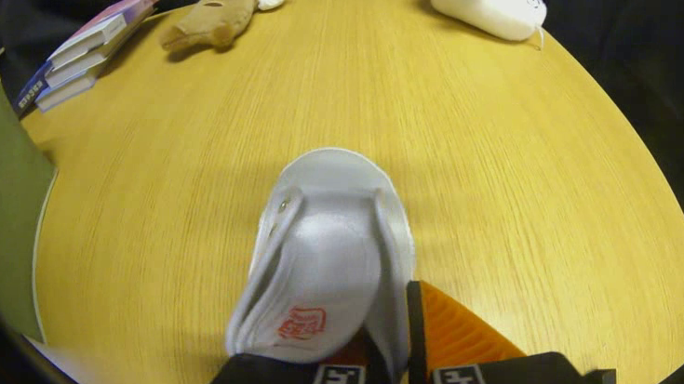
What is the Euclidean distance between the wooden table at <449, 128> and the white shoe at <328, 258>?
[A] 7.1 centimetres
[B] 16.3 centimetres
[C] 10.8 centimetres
[B] 16.3 centimetres
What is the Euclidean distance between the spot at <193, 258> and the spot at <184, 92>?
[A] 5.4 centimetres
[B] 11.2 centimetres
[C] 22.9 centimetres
[C] 22.9 centimetres
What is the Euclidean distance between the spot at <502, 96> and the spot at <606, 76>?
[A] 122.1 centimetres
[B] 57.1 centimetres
[B] 57.1 centimetres
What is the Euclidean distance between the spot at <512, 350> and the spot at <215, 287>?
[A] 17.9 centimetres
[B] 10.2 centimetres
[A] 17.9 centimetres
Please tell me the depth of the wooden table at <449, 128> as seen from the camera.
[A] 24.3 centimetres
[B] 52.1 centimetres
[A] 24.3 centimetres
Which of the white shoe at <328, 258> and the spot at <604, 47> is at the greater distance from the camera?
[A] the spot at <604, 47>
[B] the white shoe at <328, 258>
[A] the spot at <604, 47>
